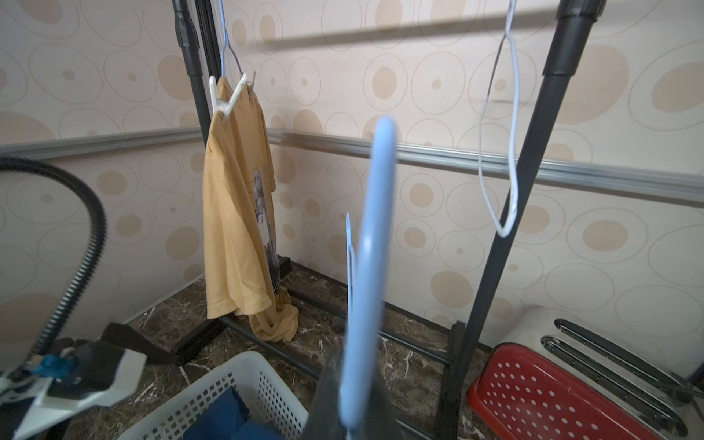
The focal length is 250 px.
Prompt: I'd like to know which is nearer the camera: the spot at pixel 237,199 or the spot at pixel 264,355.
Response: The spot at pixel 237,199.

Prompt: I'd like to know which is nearer the camera: the spot at pixel 471,387 or the spot at pixel 279,251.
Response: The spot at pixel 471,387.

Prompt: Depth reading at the spot at pixel 391,374?
Response: 0.549 meters.

Prompt: distance camera the spot at pixel 451,136
Response: 0.511 meters.

Prompt: dist the spot at pixel 279,251 to the spot at pixel 237,199?
Response: 0.673 meters.

Prompt: Tell me the distance from the viewpoint to the spot at pixel 73,30.
Response: 0.506 meters.

Prompt: Distance between the spot at pixel 451,136 and the spot at pixel 471,387 please
Response: 0.474 meters.

